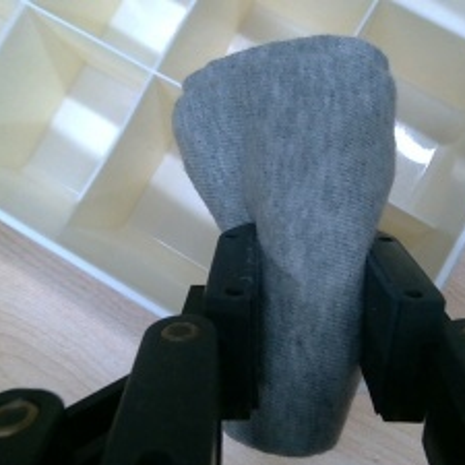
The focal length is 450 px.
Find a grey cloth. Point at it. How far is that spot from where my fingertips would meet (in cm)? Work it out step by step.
Where the fingertips would meet: at (303, 274), depth ≈ 11.2 cm
Grey cloth: at (286, 108), depth ≈ 8.4 cm
Forward = object depth − fingertip depth = 8.4 − 11.2 = -2.8 cm
Right of the fingertips ≈ -0.5 cm
Down from the fingertips ≈ -3.3 cm
Straight-line distance = √(forward² + right² + down²) = √((-2.8)² + (-0.5)² + (-3.3)²) = 4.4 cm
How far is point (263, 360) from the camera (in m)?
0.089
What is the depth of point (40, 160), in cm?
21.2
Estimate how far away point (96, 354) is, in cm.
20.9
